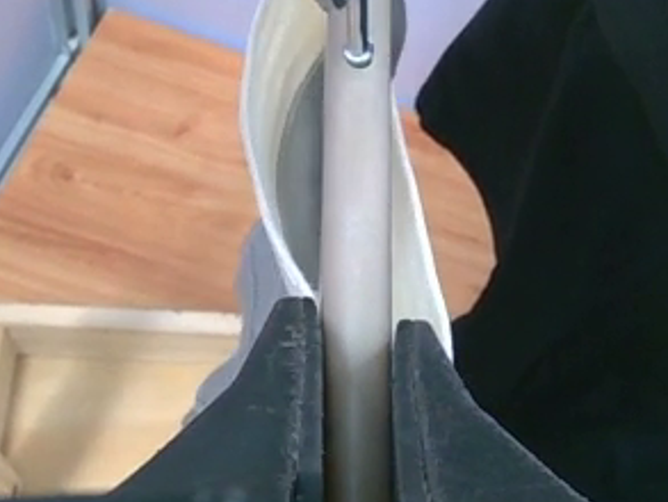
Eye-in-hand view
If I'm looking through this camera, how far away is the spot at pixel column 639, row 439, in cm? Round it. Around 30 centimeters.
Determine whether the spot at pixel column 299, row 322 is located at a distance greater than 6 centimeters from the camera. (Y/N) Y.
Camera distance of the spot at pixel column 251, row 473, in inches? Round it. Around 3 inches.
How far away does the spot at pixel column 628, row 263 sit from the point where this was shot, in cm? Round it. Around 29 centimeters.
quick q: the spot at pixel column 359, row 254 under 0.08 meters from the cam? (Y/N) N.
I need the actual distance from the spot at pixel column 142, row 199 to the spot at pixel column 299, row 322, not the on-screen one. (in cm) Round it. Around 59 centimeters.
